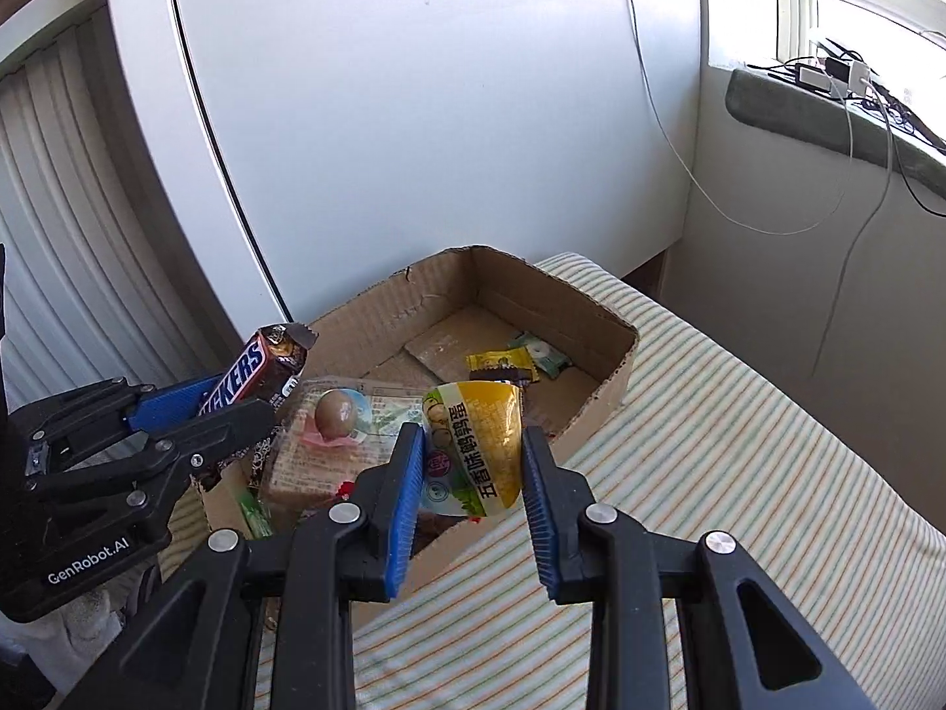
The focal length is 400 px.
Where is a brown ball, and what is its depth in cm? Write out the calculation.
Location: (334, 413)
Edge pixels: (329, 390), (341, 437)
Apparent span = √((341 − 329)² + (437 − 390)²) = 49 px
Physical span ≈ 2.8 cm
Distance from the camera = focal length × physical span / apparent span = 400 × 2.8 / 49 = 22.9 cm
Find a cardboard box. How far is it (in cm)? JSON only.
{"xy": [411, 330], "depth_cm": 32.1}
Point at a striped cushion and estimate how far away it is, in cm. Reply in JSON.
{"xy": [472, 673], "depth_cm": 14.9}
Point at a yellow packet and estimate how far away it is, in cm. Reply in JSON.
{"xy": [472, 422], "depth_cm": 11.0}
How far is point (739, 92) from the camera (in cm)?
39.4
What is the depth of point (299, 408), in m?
0.234
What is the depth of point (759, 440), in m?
0.217
